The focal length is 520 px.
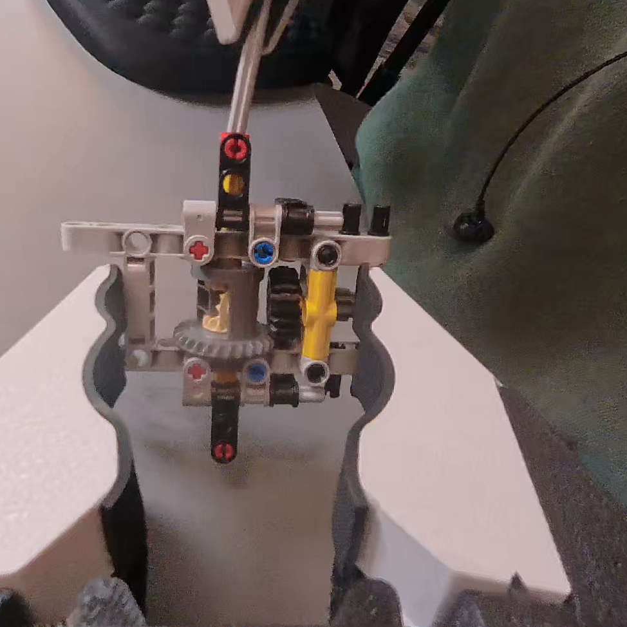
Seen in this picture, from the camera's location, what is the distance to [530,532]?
0.236 feet

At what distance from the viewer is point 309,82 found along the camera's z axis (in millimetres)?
331

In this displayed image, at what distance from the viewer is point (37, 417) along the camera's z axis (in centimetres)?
7.8

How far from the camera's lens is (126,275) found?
0.130m

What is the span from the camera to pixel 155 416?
163 mm

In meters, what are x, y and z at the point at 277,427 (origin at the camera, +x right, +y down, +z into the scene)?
(-0.014, 0.041, 0.187)

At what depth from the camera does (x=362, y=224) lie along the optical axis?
0.921 feet

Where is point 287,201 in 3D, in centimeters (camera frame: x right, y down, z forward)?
(-0.8, -2.9, 13.4)

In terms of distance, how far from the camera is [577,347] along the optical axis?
0.194 metres

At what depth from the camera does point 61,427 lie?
0.253 ft

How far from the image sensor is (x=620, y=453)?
7.22 inches
